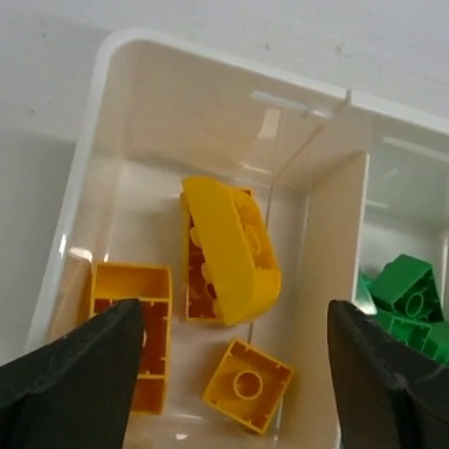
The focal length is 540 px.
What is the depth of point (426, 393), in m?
0.083
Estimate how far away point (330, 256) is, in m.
0.239
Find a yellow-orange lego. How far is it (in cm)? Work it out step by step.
Location: (249, 382)
Endpoints: (217, 369), (280, 403)
Size in pixels = sqrt((280 - 217)^2 + (403 - 369)^2) = 72 px
Real size ≈ 3.1 cm
Distance = focal length * real size / size in pixels = 540 * 3.1 / 72 = 23.2 cm
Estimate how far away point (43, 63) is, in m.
0.259
